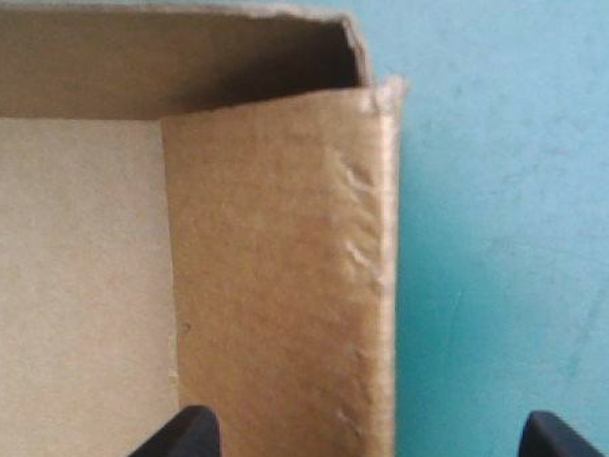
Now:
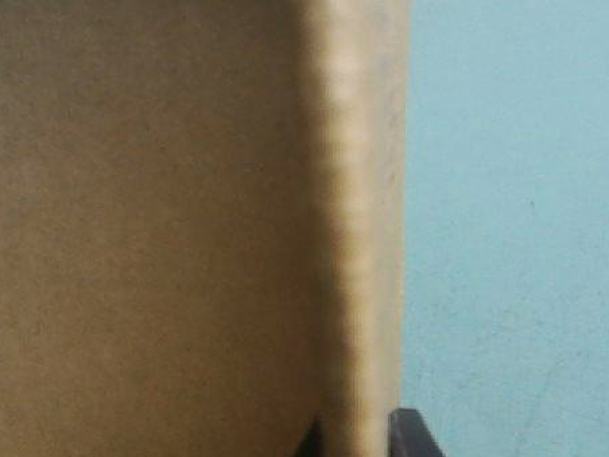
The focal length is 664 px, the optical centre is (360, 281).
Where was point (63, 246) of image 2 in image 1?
out of view
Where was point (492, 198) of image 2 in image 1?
out of view
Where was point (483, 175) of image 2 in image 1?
out of view
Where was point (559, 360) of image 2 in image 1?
out of view
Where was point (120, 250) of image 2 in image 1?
out of view
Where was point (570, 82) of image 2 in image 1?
out of view
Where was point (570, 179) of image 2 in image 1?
out of view
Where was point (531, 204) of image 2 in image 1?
out of view
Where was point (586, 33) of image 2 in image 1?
out of view
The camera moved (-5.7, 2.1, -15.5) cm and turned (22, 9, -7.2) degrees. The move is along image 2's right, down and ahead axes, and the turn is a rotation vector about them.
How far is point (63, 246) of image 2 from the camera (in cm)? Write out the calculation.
Same point in image 1: out of view, so can't triangulate
Depth by eye ≈ 17.9 cm
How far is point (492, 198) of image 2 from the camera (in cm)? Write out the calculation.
Same point in image 1: out of view, so can't triangulate
Depth by eye ≈ 38.0 cm
